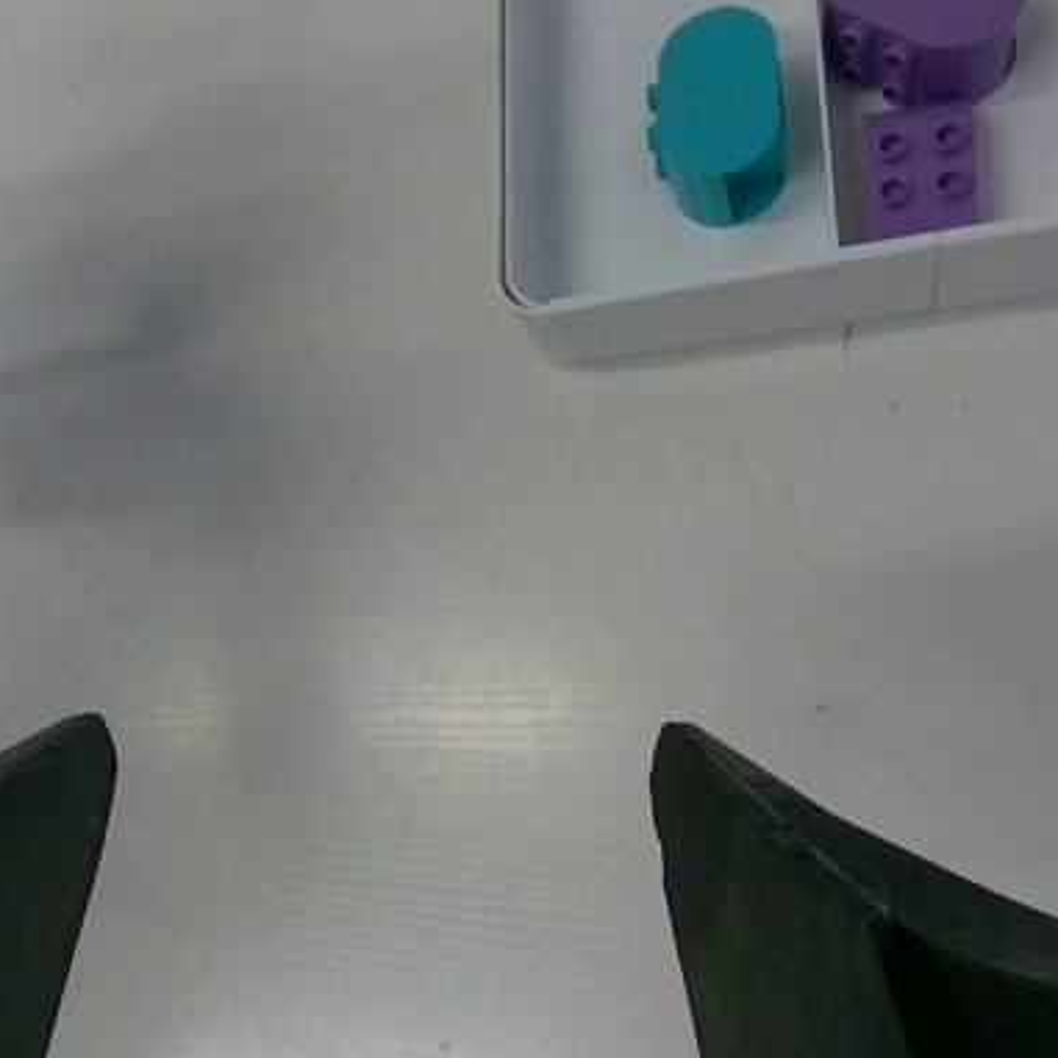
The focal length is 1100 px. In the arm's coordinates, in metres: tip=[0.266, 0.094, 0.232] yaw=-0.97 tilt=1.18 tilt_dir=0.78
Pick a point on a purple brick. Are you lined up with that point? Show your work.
Purple brick: at (923, 187)
Going straight down, the gripper lands at: (681, 840)
Offset right in the image ≈ 0.092 m
Offset up in the image ≈ 0.194 m
Image right, in the arm's axes = (cos(yaw), sin(yaw)) = (cos(-0.97), sin(-0.97)) = (0.565, -0.825)
Image up, in the arm's axes = (-sin(yaw), cos(yaw)) = (0.825, 0.565)
Move = offset right × image right + offset up × image up = 0.092 × (0.565, -0.825) + 0.194 × (0.825, 0.565) = (0.212, 0.034) m
Goal = tip + move = (0.266, 0.094) + (0.212, 0.034) = (0.478, 0.128) m
Distance to move = √(0.212² + 0.034²) = 0.215 m
Lined up (within 0.02 m)? 0.215 ≥ 0.02, so no
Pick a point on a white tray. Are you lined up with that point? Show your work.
White tray: at (581, 179)
Going straight down, the gripper lands at: (681, 840)
Offset right in the image ≈ -0.019 m
Offset up in the image ≈ 0.240 m
Image right, in the arm's axes = (cos(yaw), sin(yaw)) = (cos(-0.97), sin(-0.97)) = (0.565, -0.825)
Image up, in the arm's axes = (-sin(yaw), cos(yaw)) = (0.825, 0.565)
Move = offset right × image right + offset up × image up = -0.019 × (0.565, -0.825) + 0.240 × (0.825, 0.565) = (0.187, 0.151) m
Goal = tip + move = (0.266, 0.094) + (0.187, 0.151) = (0.453, 0.245) m
Distance to move = √(0.187² + 0.151²) = 0.240 m
Lined up (within 0.02 m)? 0.240 ≥ 0.02, so no
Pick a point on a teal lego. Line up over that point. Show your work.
Teal lego: at (717, 145)
Going straight down, the gripper lands at: (681, 840)
Offset right in the image ≈ 0.033 m
Offset up in the image ≈ 0.215 m
Image right, in the arm's axes = (cos(yaw), sin(yaw)) = (cos(-0.97), sin(-0.97)) = (0.565, -0.825)
Image up, in the arm's axes = (-sin(yaw), cos(yaw)) = (0.825, 0.565)
Move = offset right × image right + offset up × image up = 0.033 × (0.565, -0.825) + 0.215 × (0.825, 0.565) = (0.196, 0.094) m
Goal = tip + move = (0.266, 0.094) + (0.196, 0.094) = (0.462, 0.188) m
Distance to move = √(0.196² + 0.094²) = 0.217 m
Lined up already (within 0.02 m)? 0.217 ≥ 0.02, so no
